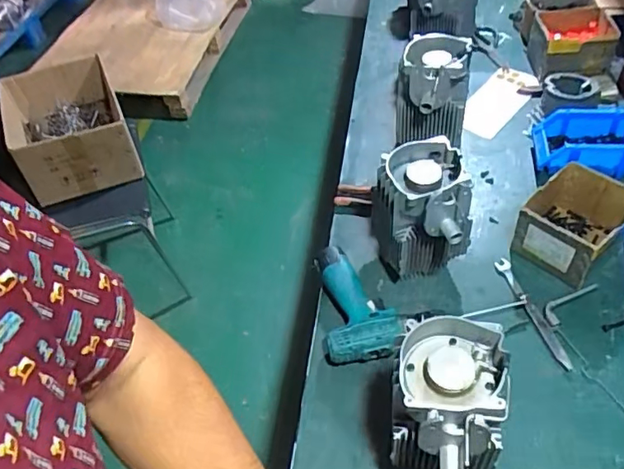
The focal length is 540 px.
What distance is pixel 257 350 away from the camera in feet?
5.274

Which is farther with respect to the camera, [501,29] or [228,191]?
[228,191]

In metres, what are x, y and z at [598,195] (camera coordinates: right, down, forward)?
(0.489, -0.067, 0.921)

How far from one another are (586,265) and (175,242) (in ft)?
4.768

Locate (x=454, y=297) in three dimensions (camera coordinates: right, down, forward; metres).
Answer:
(0.231, 0.102, 0.874)

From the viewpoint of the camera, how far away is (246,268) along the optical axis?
74.69 inches

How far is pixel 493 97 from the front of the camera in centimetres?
129.2

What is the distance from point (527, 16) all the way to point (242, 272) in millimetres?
1173

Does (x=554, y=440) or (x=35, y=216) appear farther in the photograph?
(x=554, y=440)

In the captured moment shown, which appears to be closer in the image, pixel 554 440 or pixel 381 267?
pixel 554 440

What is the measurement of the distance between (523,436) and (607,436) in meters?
0.108

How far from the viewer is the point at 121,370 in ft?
1.209

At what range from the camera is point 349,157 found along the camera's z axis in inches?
44.42

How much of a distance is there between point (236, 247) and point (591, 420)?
4.603 ft

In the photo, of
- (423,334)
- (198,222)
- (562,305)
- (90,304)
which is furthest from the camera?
(198,222)

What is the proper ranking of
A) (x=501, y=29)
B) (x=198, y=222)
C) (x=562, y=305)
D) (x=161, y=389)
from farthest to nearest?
(x=198, y=222) > (x=501, y=29) > (x=562, y=305) > (x=161, y=389)

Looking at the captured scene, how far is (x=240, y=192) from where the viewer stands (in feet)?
6.925

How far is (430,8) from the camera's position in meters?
1.229

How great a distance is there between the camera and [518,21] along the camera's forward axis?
1.443 m

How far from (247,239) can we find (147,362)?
160.4 cm

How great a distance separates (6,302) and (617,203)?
3.057 feet

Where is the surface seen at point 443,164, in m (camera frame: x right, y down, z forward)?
(0.201, -0.106, 0.821)

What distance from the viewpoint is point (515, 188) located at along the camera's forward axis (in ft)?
3.367
